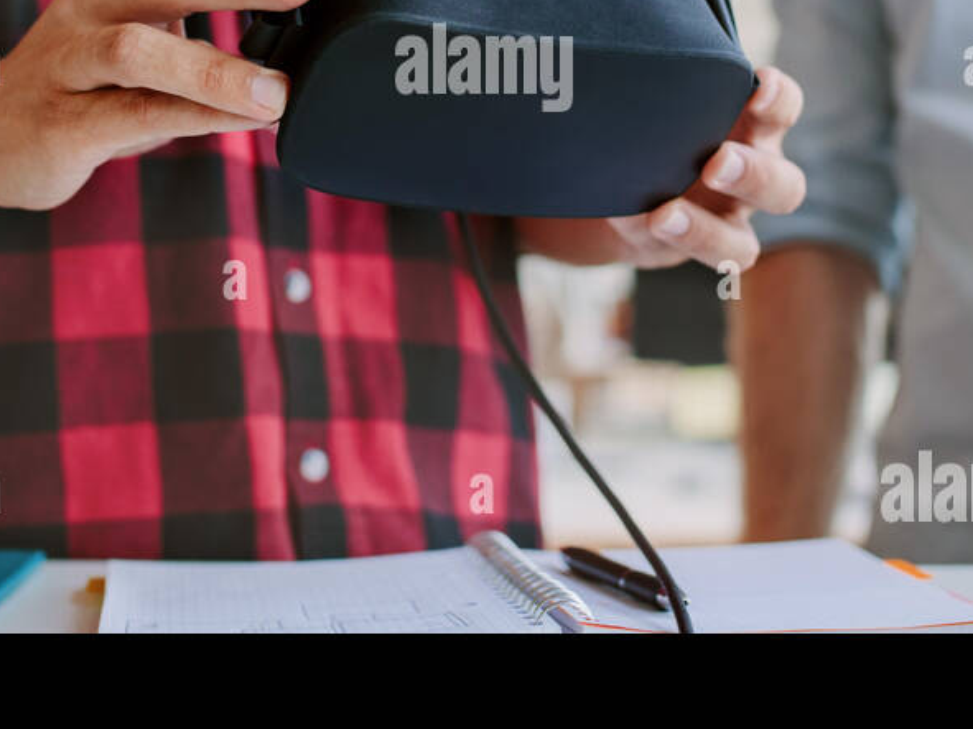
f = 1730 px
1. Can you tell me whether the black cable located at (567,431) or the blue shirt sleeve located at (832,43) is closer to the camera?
The nearer one is the black cable.
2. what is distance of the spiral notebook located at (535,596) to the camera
Around 56.1cm.
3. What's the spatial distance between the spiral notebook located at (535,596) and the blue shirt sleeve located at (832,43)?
I'd say 52.0cm.
